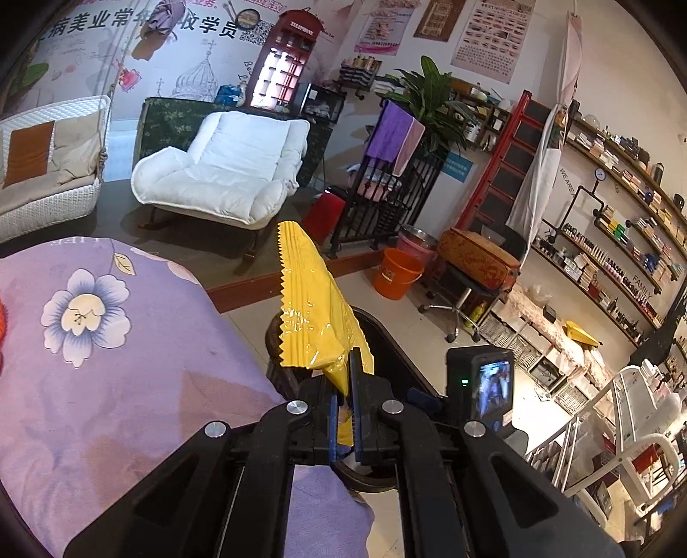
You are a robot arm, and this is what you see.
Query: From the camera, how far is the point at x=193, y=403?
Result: Looks like 18.9 cm.
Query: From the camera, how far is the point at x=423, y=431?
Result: Looks like 6.3 cm.
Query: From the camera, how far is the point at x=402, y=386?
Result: Looks like 40.6 cm.
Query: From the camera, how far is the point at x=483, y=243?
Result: Looks like 141.0 cm.
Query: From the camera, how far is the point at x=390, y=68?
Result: Looks like 193.0 cm.
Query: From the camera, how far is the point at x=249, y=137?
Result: Looks like 145.0 cm.
